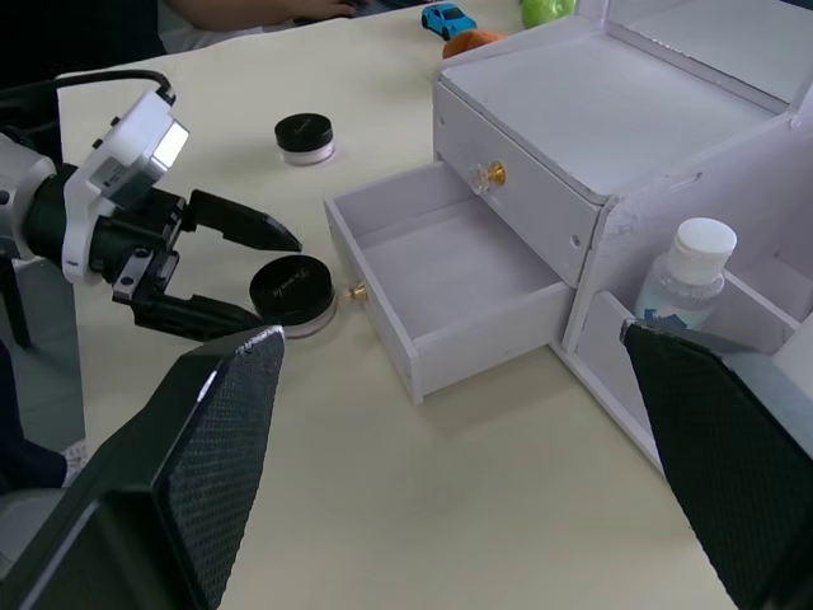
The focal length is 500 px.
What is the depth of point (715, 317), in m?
0.25
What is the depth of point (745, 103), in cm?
25.5
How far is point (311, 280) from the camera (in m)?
0.33
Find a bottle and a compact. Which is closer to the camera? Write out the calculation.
Bottle: at (684, 282), depth ≈ 21.5 cm
Compact: at (292, 291), depth ≈ 31.9 cm
Comparison: 21.5 < 31.9
Answer: bottle
